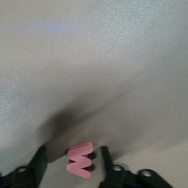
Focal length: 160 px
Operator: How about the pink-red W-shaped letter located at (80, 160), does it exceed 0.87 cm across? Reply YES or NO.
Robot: YES
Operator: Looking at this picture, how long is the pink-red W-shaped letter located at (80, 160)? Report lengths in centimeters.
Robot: 3.2 cm, roughly.
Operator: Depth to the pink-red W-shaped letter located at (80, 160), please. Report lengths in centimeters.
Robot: About 14.7 cm from the camera.
